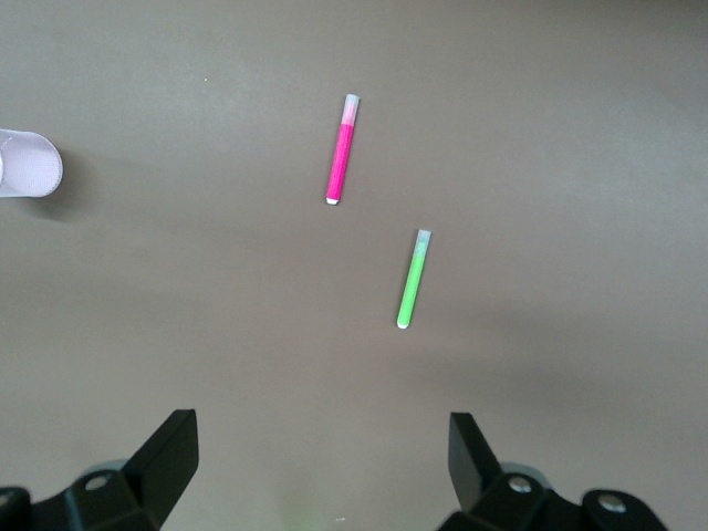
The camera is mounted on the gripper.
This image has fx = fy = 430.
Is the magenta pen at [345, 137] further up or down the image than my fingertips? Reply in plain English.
The magenta pen at [345, 137] is further up in the image.

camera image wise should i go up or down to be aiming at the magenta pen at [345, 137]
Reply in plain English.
Up in the wrist-cam view.

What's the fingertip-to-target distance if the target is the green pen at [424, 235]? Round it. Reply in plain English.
My estimate: 41 cm.

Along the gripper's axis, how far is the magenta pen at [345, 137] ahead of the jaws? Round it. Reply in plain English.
About 39 cm, forward only.

